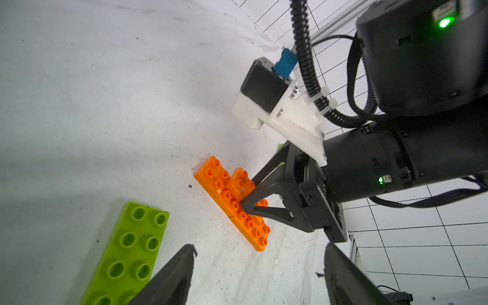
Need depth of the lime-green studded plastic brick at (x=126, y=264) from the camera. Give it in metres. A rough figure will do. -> 0.11 m or so.
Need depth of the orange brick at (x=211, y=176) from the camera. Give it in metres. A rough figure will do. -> 0.18 m or so.
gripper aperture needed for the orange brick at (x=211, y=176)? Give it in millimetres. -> The orange brick at (x=211, y=176): about 28 mm.
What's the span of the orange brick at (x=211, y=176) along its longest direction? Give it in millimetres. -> It comes to about 63 mm.
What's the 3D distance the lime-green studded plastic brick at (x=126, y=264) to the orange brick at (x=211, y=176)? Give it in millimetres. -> ~93 mm
